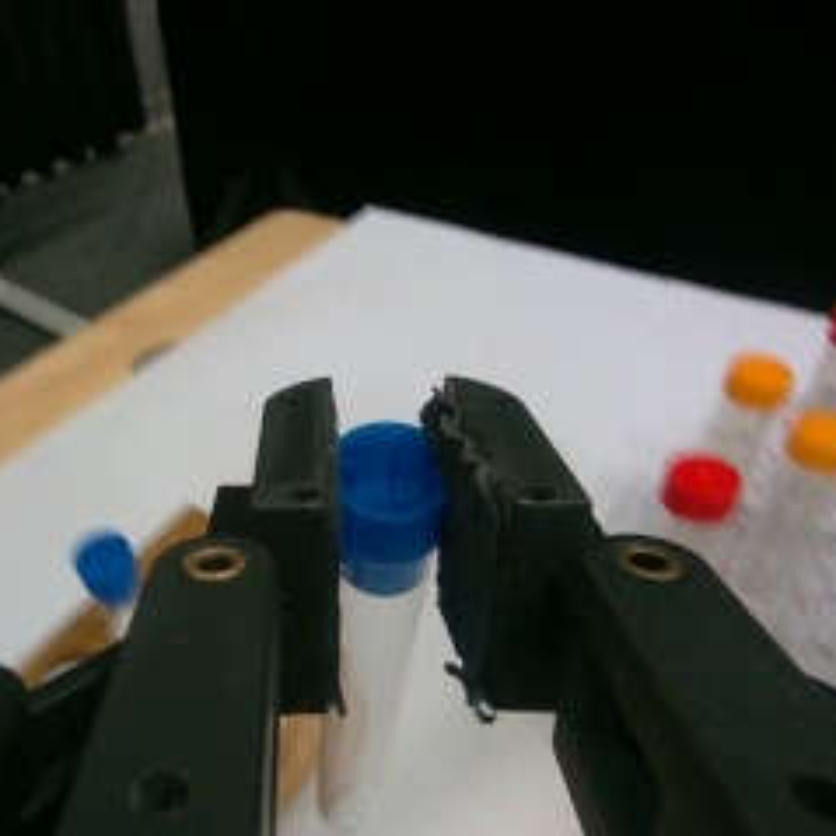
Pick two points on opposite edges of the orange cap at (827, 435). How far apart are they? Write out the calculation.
Real size ≈ 2.0 cm
Endpoints: (818, 471), (833, 414)
Size in pixels = √((833 − 818)² + (471 − 414)²) = 59 px
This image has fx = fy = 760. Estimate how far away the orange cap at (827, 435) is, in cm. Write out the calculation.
Depth = focal length × real size ÷ size in pixels = 760 × 2.0 ÷ 59 = 25.8 cm
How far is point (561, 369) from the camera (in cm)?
47.4
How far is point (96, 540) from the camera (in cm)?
21.5
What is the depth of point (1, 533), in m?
0.384
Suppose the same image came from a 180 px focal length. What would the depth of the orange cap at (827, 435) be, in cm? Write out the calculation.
Depth = focal length × real size ÷ size in pixels = 180 × 2.0 ÷ 59 = 6.1 cm
